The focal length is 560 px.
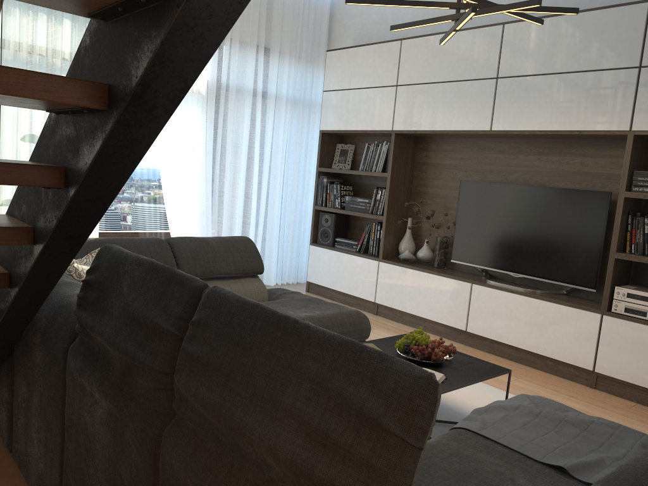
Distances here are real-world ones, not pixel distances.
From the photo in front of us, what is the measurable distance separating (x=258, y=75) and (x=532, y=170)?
2.80 meters

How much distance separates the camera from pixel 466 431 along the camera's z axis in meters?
1.95

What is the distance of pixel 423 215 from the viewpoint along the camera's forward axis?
5.17m

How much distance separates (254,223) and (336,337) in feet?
16.0

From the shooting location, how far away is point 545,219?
415 centimetres

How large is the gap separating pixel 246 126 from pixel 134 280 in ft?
14.0

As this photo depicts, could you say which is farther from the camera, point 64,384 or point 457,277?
point 457,277

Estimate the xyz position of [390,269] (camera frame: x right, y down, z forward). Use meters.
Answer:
(0.59, 0.24, 5.04)

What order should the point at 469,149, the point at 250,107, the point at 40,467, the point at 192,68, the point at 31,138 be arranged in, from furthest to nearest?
the point at 250,107 → the point at 469,149 → the point at 40,467 → the point at 31,138 → the point at 192,68

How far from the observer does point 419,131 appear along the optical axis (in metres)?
4.79

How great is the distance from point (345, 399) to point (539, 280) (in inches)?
151

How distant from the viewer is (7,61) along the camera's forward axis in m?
1.89

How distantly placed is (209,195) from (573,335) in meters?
3.35

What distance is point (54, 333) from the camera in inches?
71.9

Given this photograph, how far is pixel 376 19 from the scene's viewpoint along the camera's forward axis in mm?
5587

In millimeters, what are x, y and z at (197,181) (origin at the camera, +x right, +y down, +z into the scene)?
(-1174, -571, 5193)

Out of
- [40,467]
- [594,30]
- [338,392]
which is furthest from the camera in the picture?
[594,30]

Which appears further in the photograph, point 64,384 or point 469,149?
point 469,149

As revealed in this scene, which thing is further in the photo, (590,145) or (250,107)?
(250,107)

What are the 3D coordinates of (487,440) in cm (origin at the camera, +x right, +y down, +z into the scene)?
(55, 66, 189)

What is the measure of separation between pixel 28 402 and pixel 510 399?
6.05 ft

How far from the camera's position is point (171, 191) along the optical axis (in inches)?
196

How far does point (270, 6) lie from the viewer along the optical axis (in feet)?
18.5
